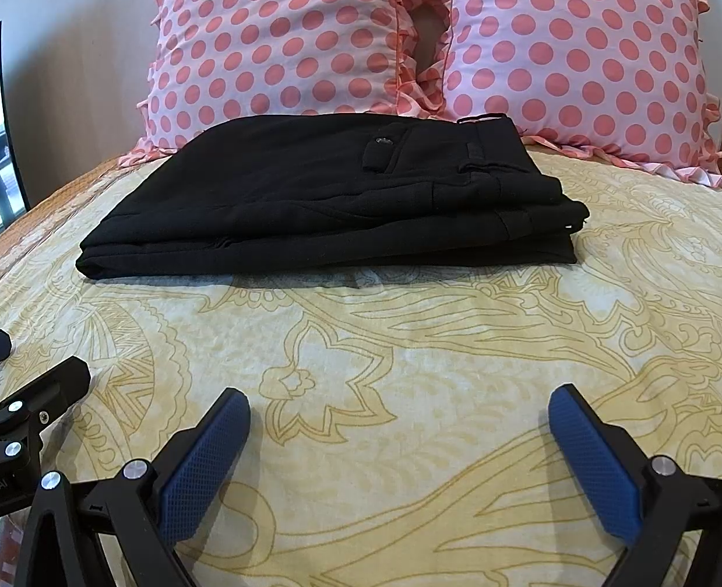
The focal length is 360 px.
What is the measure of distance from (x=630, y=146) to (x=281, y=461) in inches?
17.75

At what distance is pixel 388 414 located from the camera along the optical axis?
0.358ft

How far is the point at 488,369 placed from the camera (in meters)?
0.118

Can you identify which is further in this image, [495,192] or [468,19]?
[468,19]

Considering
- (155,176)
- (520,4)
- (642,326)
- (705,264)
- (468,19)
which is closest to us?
(642,326)

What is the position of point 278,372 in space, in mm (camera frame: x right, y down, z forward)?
(-30, 28, 126)

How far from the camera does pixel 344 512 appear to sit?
0.084 m

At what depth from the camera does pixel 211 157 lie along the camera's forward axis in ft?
0.890

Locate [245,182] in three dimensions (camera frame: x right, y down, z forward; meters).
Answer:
(-0.081, -0.075, 0.231)

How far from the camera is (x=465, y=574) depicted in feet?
0.215

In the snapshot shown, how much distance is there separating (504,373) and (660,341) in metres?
0.075

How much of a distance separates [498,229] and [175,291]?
0.164 metres

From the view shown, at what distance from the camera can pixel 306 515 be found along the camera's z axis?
3.29 inches

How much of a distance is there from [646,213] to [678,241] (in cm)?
4.3

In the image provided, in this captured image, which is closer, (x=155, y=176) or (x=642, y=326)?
(x=642, y=326)

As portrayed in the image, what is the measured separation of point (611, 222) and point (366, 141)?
0.643 feet

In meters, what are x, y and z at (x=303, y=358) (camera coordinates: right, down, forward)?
(-0.022, 0.024, 0.131)

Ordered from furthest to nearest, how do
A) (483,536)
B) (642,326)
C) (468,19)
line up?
(468,19) → (642,326) → (483,536)

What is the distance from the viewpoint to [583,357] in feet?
0.377

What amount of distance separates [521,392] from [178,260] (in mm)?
172

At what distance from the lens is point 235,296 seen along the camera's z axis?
164 mm

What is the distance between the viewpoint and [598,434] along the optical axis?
7.1 centimetres
